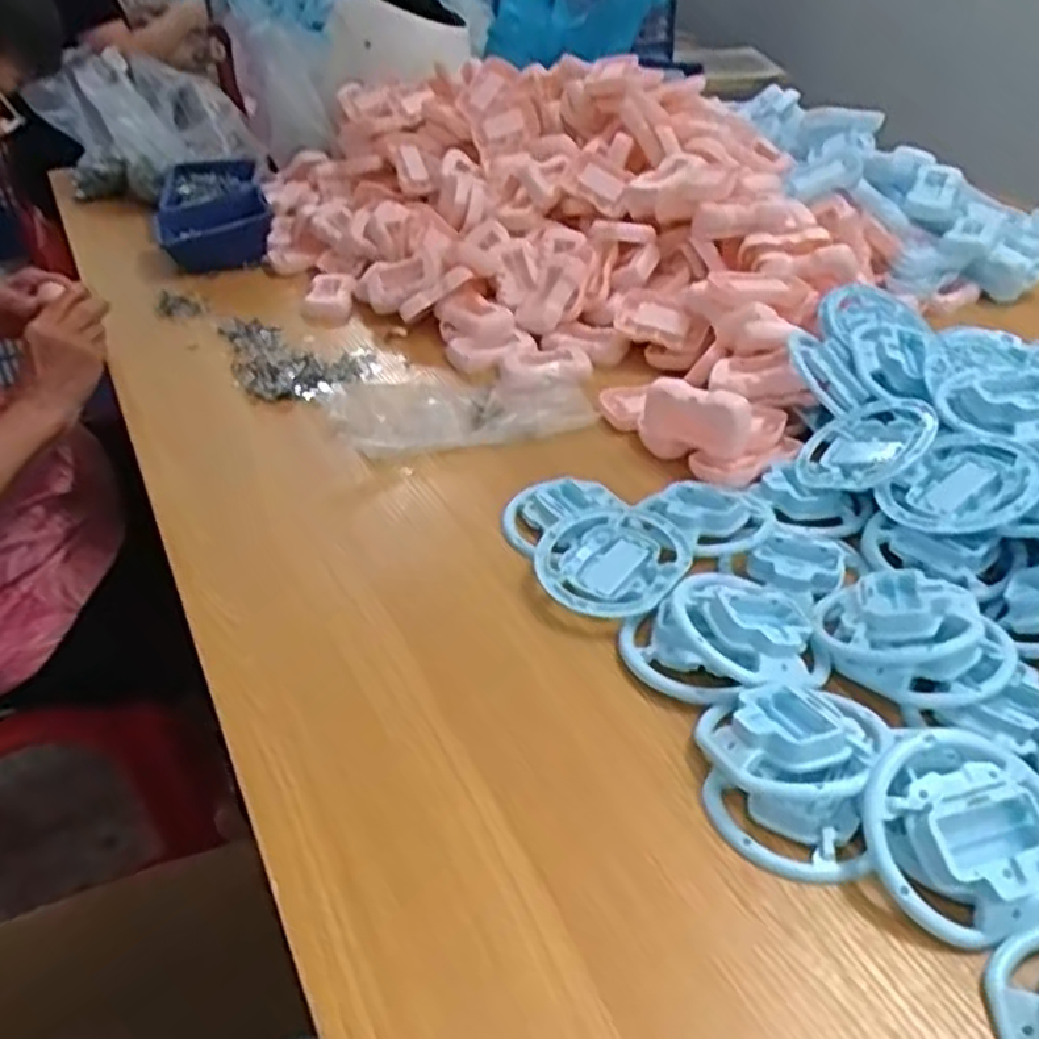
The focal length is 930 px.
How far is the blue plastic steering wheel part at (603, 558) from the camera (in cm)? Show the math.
Endpoints: (532, 563), (692, 563)
True size ≈ 11.2 cm
Size in pixels = 692 − 532 = 160 px
Depth = focal length × true size ÷ size in pixels = 930 × 11.2 ÷ 160 = 65.1 cm
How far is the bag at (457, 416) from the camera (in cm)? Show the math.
Endpoints: (333, 425), (588, 397)
True size ≈ 23.4 cm
Size in pixels = √((588 − 333)² + (425 − 397)²) = 257 px
Depth = focal length × true size ÷ size in pixels = 930 × 23.4 ÷ 257 = 84.7 cm
